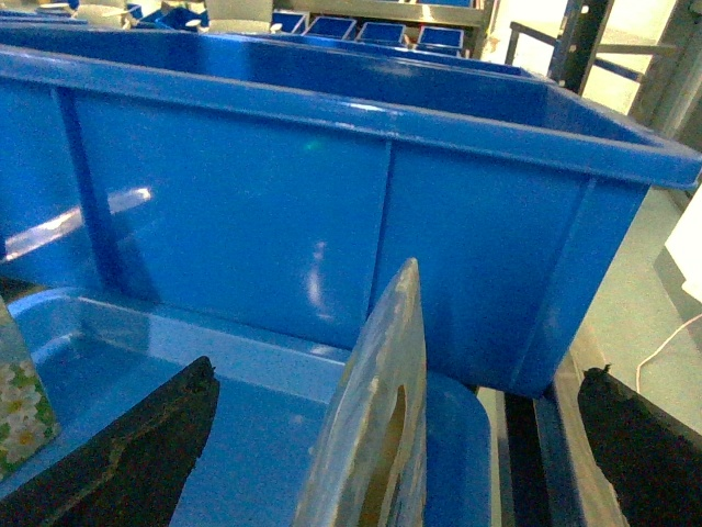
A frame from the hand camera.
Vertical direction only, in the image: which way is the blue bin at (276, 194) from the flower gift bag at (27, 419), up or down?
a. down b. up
b.

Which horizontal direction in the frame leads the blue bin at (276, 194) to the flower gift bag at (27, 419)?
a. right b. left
b.

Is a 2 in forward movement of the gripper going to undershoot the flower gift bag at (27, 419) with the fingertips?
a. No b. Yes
b.

